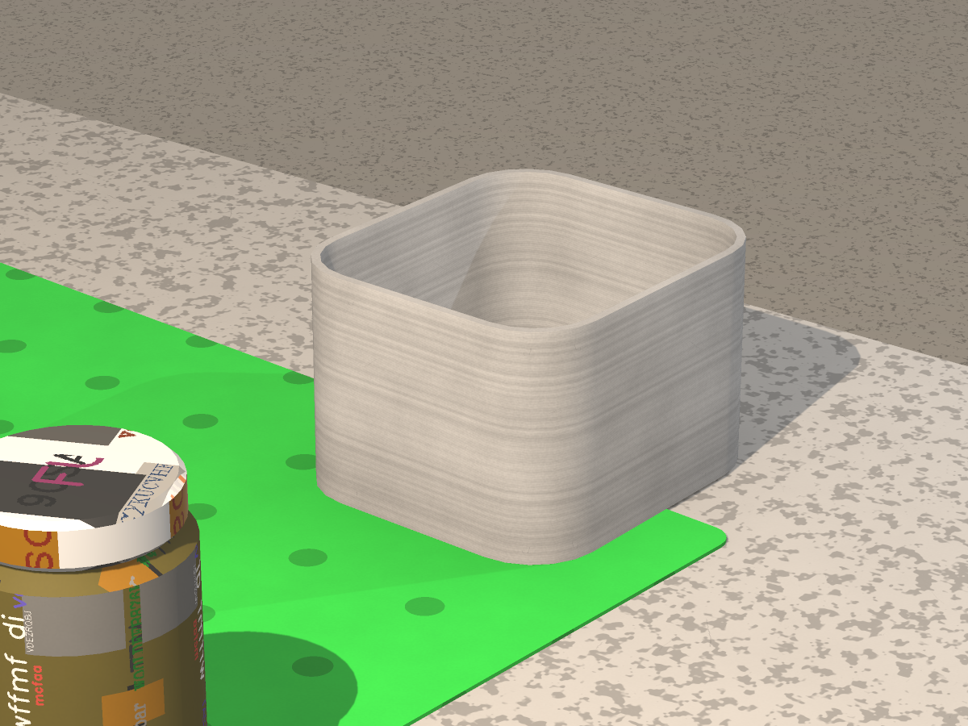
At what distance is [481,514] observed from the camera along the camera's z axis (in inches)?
41.24

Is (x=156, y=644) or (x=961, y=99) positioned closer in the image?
(x=156, y=644)

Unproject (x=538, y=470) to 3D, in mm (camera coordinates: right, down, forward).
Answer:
(18, 35, 1034)

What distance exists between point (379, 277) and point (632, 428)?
0.115 meters

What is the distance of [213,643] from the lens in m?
0.999

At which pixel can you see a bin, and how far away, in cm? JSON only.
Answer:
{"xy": [524, 399], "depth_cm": 102.4}

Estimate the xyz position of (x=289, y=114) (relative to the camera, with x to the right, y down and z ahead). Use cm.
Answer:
(-22.5, -28.6, 363.4)

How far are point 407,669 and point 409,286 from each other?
18.9cm

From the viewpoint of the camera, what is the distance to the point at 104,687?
2.761 feet

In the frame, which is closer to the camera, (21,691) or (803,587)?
(21,691)

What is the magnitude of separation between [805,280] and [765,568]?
2143mm

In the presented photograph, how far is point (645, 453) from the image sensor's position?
1.067 m

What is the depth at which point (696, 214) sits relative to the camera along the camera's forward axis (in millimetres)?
1111

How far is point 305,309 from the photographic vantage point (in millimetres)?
1252

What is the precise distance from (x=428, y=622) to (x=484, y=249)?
19.2 cm

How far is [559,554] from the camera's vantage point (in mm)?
1048

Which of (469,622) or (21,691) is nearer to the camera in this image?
(21,691)

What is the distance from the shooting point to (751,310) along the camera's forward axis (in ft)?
4.105
